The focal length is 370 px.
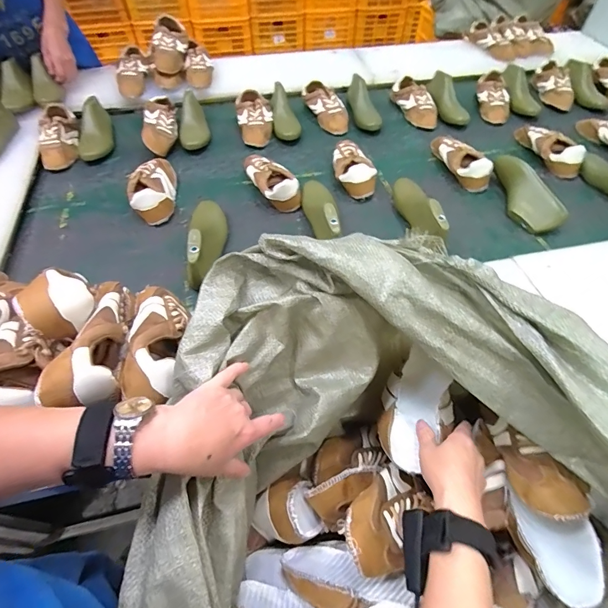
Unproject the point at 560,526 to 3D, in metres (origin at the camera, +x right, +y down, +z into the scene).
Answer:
(0.284, 0.246, 0.408)

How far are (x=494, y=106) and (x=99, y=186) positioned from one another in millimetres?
1198

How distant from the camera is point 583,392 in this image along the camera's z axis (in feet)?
1.047

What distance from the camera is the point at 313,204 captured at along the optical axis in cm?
79.6

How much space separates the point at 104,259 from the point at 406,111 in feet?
3.244

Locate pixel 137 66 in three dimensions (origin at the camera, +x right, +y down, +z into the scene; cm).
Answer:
(-50.8, -72.5, 112.6)

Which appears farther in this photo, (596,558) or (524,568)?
(524,568)

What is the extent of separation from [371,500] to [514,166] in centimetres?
84.4

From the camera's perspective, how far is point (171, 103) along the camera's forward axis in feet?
3.482

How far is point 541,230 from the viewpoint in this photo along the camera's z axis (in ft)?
2.837

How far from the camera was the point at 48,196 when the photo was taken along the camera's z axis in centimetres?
90.4

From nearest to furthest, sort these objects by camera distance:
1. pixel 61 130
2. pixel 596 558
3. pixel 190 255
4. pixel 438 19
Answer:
pixel 596 558
pixel 190 255
pixel 61 130
pixel 438 19

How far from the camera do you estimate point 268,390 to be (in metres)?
0.464

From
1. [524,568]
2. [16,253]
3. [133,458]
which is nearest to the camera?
[133,458]

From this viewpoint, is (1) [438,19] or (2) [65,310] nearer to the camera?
(2) [65,310]

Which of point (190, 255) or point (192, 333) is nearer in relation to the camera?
point (192, 333)

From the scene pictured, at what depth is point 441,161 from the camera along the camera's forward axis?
103.3 centimetres

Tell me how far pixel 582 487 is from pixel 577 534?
50mm

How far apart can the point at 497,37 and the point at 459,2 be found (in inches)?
15.01

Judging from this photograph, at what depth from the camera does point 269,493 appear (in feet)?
1.507

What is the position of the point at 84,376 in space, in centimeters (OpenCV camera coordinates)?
(-23.5, 7.7, 39.4)

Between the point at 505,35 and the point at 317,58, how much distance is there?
2.356 ft

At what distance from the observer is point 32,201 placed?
0.892 metres
